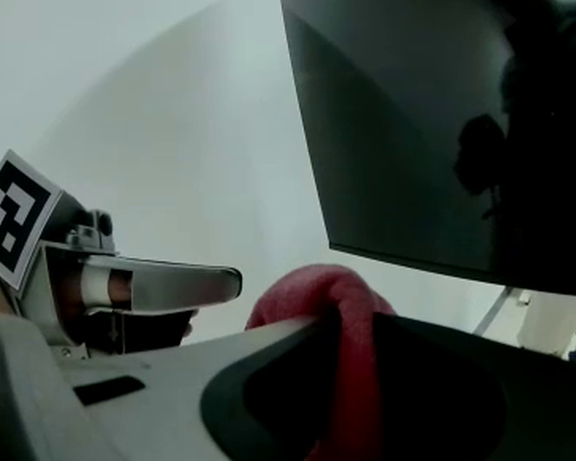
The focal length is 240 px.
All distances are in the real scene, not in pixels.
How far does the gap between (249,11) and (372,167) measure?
1.785 ft

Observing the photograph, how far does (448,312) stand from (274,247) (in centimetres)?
88.5

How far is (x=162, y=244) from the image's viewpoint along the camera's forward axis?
20.04 inches

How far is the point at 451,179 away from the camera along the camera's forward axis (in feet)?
0.73

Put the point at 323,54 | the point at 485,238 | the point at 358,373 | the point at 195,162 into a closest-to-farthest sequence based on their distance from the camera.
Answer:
the point at 358,373 → the point at 485,238 → the point at 323,54 → the point at 195,162

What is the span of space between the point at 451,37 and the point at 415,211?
21.8 centimetres

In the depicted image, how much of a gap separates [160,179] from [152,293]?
0.41 meters

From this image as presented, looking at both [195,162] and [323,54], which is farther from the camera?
[195,162]

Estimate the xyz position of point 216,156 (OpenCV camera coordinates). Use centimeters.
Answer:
(-16.3, -15.8, 52.0)

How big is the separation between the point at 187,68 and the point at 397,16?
45.7 cm

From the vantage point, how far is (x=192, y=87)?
0.48 metres

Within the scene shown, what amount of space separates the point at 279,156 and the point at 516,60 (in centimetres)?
50.7

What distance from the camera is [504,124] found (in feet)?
0.49

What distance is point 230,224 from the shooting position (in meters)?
0.55

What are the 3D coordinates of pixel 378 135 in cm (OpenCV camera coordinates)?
(12.0, -12.9, 28.9)

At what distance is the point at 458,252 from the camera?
249 mm

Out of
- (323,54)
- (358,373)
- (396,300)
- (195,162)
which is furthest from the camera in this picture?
(396,300)

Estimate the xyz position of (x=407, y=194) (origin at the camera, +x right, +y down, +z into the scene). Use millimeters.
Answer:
(156, -46, 284)

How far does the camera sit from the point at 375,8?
0.21 meters

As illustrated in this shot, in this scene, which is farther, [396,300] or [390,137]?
[396,300]

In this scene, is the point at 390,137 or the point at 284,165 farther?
the point at 284,165

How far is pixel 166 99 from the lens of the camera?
462mm

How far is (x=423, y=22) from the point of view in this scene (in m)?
0.17
